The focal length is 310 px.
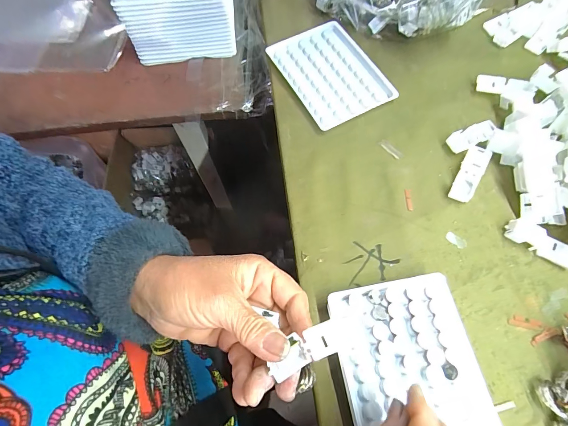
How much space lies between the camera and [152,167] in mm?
913

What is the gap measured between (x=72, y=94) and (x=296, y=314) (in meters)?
0.399

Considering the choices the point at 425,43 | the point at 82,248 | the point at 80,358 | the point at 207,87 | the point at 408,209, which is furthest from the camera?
the point at 207,87

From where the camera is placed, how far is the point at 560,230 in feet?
0.903

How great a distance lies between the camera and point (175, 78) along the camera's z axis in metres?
0.410

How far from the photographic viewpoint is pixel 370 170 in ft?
0.983

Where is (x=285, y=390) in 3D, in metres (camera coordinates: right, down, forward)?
(0.001, 0.111, 0.194)

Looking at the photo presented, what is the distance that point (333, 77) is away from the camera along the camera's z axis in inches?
13.48

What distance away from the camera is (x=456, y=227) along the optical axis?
0.277 m

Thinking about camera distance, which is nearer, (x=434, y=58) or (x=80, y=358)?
(x=80, y=358)

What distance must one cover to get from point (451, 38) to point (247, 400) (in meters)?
0.424

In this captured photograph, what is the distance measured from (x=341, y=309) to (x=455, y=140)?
7.82 inches

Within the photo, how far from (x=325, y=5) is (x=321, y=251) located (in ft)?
0.974

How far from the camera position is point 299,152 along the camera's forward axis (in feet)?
1.013

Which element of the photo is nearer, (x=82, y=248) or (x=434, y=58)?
(x=82, y=248)

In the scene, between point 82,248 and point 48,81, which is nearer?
point 82,248

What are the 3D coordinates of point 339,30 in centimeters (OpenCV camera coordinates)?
(6.4, -21.1, 36.1)

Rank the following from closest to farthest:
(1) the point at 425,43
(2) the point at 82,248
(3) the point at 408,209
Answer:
1. (2) the point at 82,248
2. (3) the point at 408,209
3. (1) the point at 425,43

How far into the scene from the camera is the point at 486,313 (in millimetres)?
251

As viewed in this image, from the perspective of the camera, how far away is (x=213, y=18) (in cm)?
37.2

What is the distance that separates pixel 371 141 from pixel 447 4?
0.563 feet

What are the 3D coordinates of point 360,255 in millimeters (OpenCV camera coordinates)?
(66, 37, 270)

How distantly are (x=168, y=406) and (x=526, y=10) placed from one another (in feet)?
1.873
